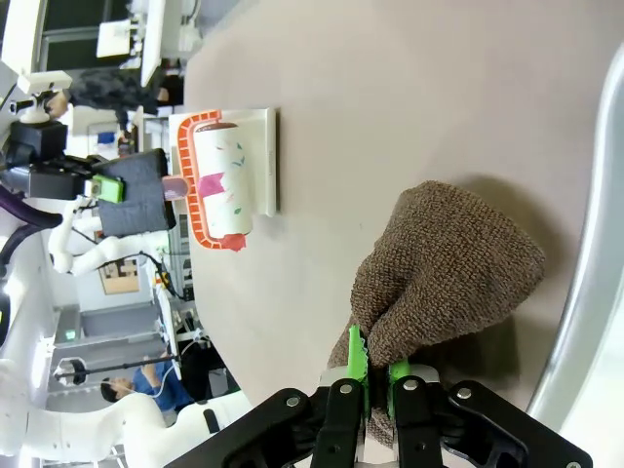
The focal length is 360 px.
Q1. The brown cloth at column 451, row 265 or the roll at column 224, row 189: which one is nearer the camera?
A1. Looks like the brown cloth.

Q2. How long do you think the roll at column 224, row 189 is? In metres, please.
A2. Probably 0.099 metres.

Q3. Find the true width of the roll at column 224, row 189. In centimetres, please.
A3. Probably around 4.7 centimetres.

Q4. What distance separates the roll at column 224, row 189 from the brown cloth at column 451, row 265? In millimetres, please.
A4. ~236 millimetres

